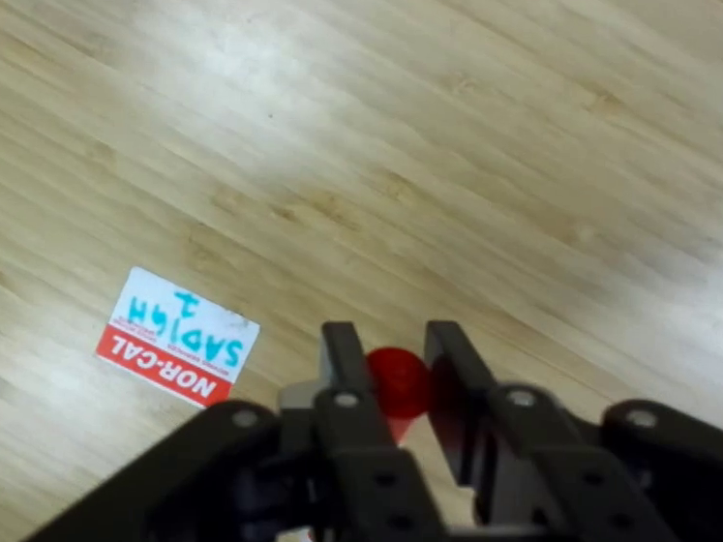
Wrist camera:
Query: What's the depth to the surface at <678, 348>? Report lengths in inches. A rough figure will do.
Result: Somewhere near 10 inches.
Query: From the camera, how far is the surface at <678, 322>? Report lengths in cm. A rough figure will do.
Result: Around 25 centimeters.
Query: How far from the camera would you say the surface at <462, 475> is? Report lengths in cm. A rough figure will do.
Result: Its depth is about 15 centimeters.
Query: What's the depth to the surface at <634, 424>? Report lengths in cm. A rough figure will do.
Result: I'd estimate 13 centimeters.
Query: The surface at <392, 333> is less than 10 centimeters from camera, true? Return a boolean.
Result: false
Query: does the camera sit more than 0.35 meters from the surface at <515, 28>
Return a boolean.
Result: false
